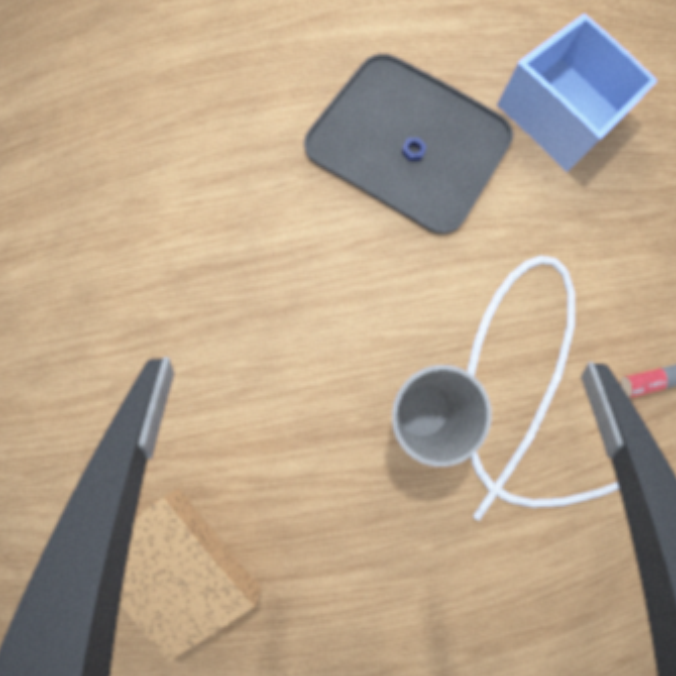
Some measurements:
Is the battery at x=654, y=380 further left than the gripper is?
No
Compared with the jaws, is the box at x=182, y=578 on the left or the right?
Left
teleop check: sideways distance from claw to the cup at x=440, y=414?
Right 7.0 cm
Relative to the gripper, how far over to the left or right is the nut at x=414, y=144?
Right 5.3 cm
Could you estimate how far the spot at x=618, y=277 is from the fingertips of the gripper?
42.1 cm
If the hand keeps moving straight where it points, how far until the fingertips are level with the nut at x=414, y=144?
36.4 cm
